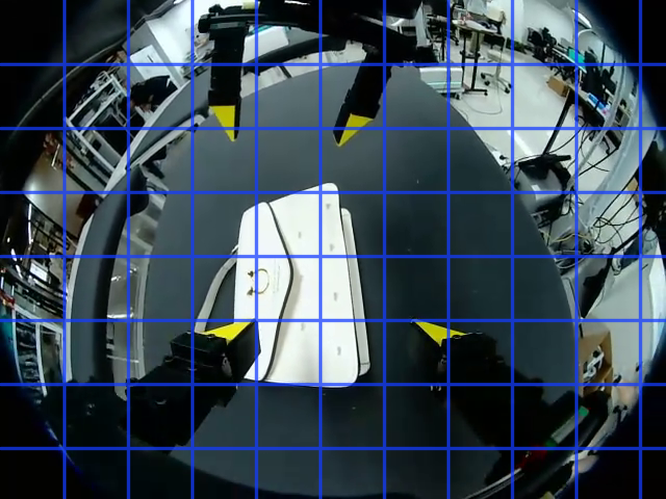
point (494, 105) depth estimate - 55 in
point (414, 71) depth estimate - 17 in
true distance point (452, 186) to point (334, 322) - 10 in
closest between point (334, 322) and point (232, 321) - point (334, 322)
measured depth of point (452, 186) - 11 in
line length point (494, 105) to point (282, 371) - 102 in
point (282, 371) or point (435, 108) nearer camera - point (282, 371)
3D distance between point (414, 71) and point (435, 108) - 9 in
